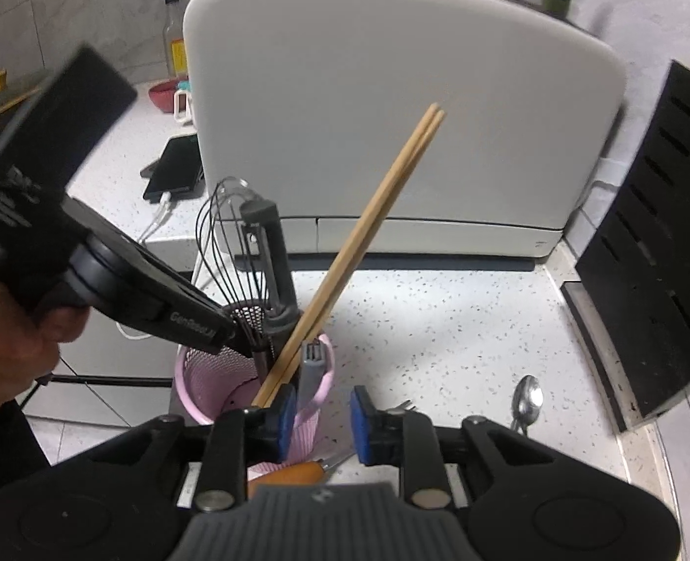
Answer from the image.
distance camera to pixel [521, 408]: 0.275 m
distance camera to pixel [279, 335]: 0.201 m
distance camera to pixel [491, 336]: 0.338 m
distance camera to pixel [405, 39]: 0.216 m
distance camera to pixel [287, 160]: 0.286 m
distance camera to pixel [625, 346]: 0.236 m
